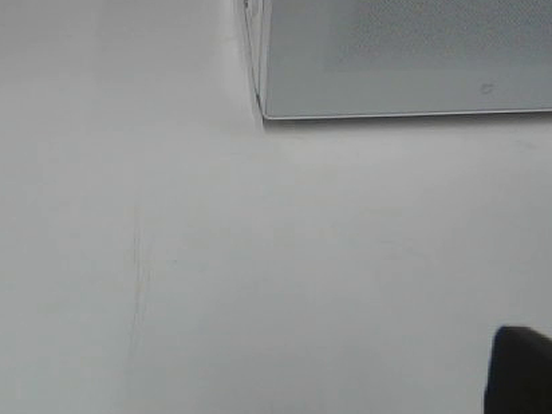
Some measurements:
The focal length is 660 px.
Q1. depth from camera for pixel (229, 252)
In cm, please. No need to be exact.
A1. Looks like 47 cm.

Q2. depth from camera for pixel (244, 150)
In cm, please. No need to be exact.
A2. Looks like 55 cm.

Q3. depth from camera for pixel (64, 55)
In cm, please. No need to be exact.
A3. Looks like 64 cm.

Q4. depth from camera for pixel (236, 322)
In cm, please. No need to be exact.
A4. Looks like 43 cm.

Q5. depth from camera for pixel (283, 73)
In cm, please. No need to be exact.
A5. Looks like 53 cm.

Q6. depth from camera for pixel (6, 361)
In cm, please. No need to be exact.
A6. Looks like 40 cm.

